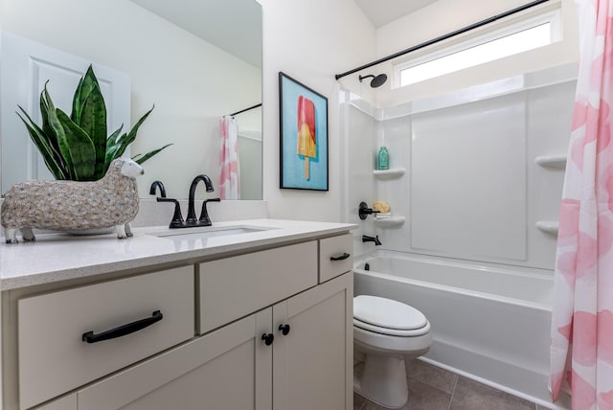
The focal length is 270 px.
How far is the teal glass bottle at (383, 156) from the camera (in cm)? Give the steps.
Edge pixels: (383, 146), (383, 170)
Real size ≈ 22.0 cm
Size in pixels = 170 − 146 = 24 px
Distance from the camera = focal length × real size ÷ size in pixels = 270 × 22.0 ÷ 24 = 247.5 cm
